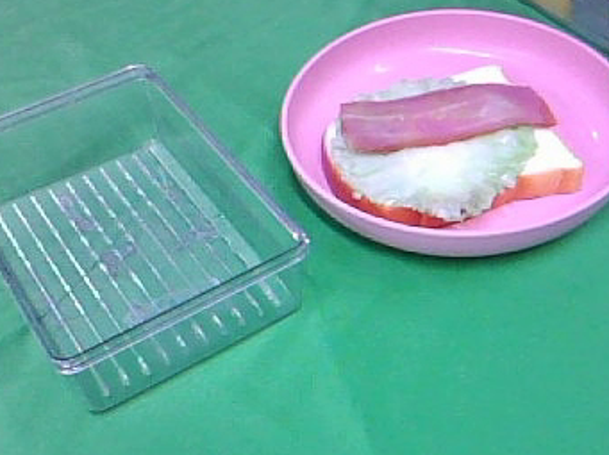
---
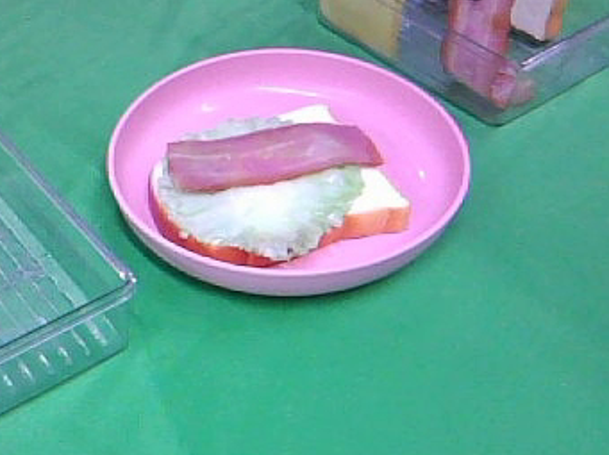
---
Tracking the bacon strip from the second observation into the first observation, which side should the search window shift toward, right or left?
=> right
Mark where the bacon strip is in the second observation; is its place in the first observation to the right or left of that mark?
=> right
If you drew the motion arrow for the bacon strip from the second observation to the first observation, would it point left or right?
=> right
